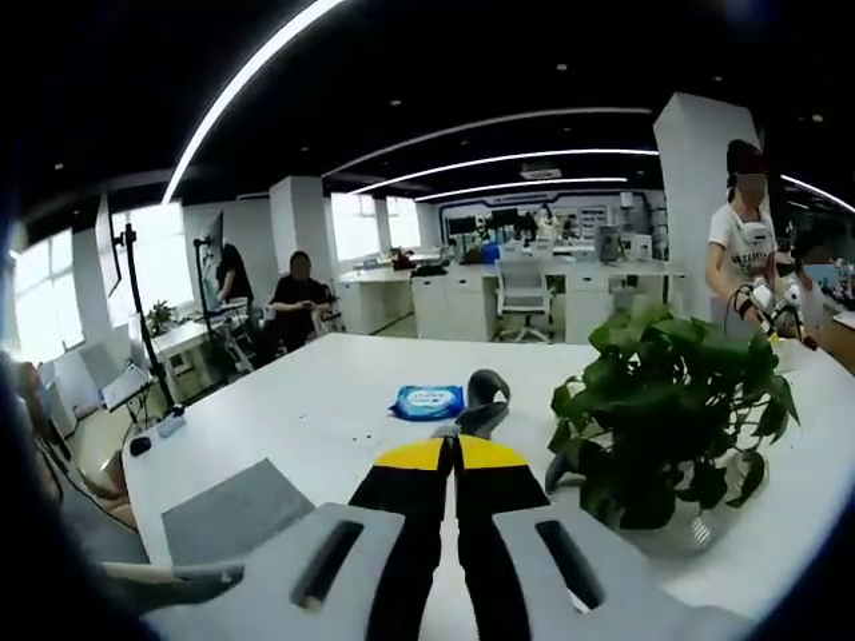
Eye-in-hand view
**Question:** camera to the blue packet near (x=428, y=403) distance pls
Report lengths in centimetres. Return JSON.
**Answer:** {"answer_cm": 64.3}

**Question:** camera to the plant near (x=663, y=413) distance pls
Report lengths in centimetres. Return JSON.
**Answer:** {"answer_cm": 19.8}

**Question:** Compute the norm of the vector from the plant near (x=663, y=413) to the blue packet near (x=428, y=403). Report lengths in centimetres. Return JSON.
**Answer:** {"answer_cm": 52.3}

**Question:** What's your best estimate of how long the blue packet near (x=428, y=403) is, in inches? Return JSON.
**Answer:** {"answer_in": 6.6}

